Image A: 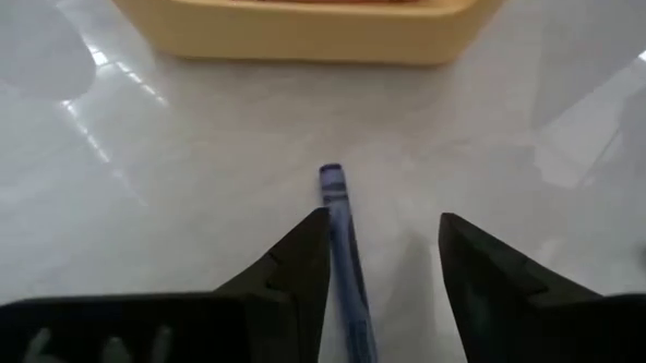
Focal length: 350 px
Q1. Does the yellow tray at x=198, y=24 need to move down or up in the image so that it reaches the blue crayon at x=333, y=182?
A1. Down.

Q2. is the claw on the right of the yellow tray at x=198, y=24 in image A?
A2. Yes.

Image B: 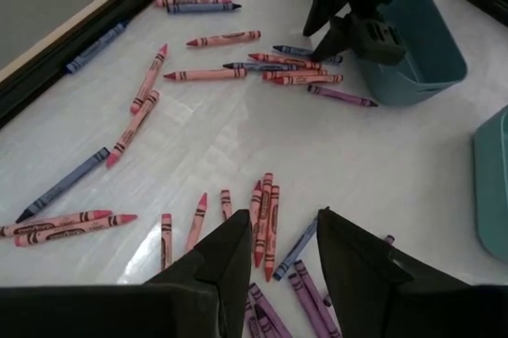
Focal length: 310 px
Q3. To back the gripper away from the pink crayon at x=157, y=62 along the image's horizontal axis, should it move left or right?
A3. Right.

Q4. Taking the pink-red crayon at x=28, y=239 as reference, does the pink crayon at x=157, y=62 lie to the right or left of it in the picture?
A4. Right.

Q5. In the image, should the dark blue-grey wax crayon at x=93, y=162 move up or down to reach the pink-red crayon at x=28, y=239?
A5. Down.

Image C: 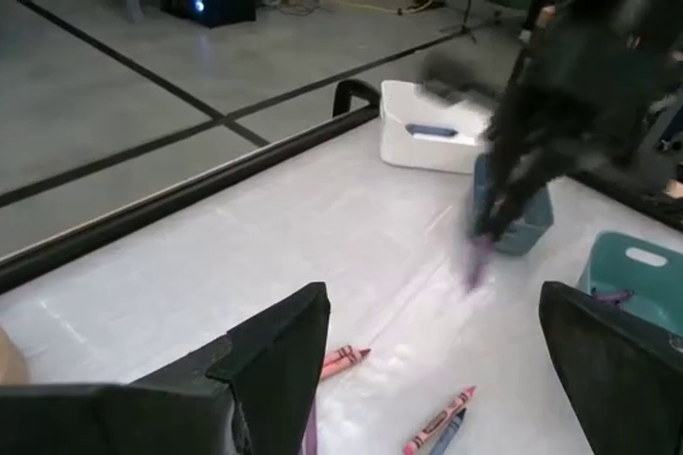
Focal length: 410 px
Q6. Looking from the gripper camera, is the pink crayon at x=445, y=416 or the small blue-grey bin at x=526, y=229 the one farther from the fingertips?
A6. The small blue-grey bin.

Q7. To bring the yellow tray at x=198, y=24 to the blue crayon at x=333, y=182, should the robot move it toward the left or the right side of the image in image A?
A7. Right.

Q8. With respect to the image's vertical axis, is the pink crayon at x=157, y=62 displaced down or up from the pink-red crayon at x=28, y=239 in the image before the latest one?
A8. Up.

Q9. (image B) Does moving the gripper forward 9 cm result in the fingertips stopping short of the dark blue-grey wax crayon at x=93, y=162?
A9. Yes.

